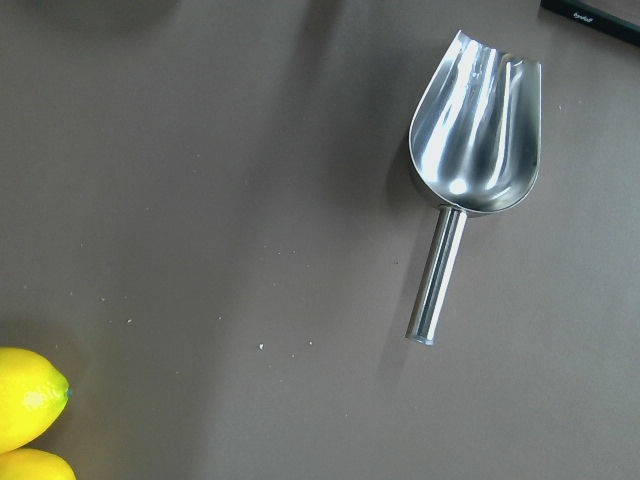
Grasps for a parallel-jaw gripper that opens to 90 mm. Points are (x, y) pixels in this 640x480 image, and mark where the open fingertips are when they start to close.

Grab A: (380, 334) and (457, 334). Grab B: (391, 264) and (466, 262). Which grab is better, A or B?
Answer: B

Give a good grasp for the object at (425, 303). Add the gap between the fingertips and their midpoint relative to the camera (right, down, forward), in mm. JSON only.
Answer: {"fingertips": [[403, 245], [463, 247]], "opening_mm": 45, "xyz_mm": [82, 6, 338]}

